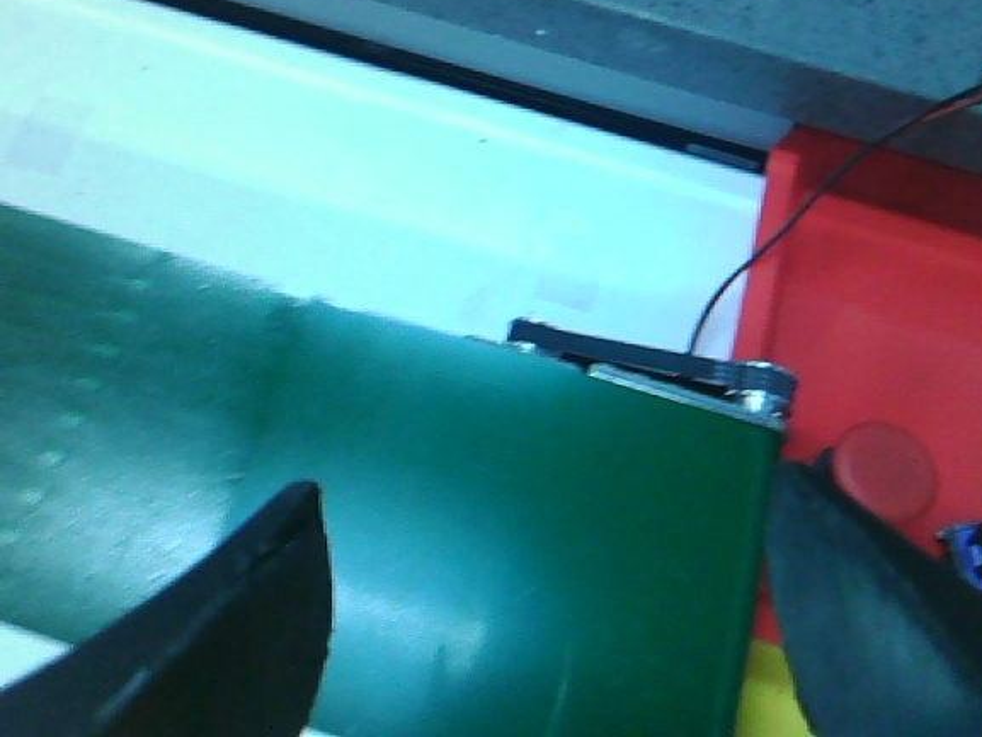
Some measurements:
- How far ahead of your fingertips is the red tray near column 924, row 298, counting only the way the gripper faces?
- 30 centimeters
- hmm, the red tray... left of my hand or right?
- right
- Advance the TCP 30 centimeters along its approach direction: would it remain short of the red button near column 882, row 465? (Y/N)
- N
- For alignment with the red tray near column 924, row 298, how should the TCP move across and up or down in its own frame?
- 19 centimeters right / 7 centimeters down
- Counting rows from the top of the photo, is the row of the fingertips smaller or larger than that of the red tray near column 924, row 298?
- larger
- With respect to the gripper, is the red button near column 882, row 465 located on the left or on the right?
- right
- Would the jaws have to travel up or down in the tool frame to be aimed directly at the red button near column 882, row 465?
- down
